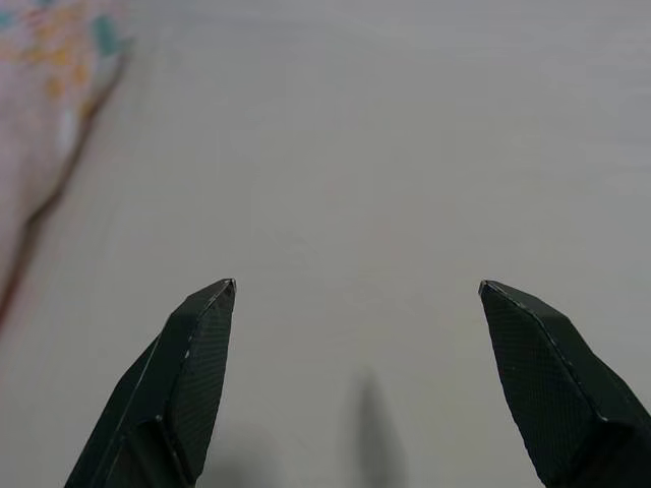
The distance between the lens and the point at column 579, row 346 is 7.6 cm.
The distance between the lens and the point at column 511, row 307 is 9.3 cm.
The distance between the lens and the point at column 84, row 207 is 27.2 cm.
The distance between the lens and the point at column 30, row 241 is 25.4 cm.
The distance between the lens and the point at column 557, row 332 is 7.9 cm.
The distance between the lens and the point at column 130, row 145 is 32.3 cm.
